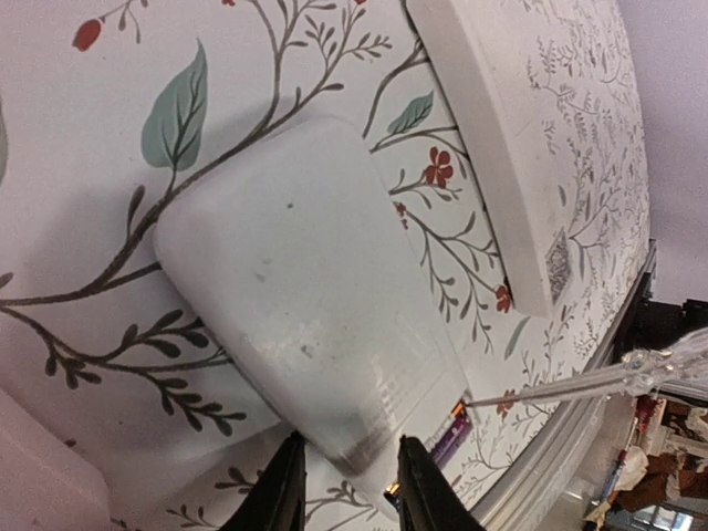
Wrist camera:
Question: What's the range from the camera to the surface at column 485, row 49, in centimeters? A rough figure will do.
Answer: approx. 11 cm

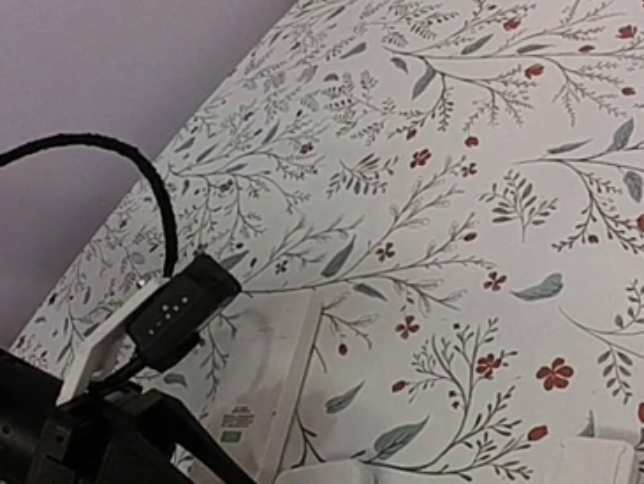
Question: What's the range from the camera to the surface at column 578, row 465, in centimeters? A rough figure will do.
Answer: approx. 21 cm

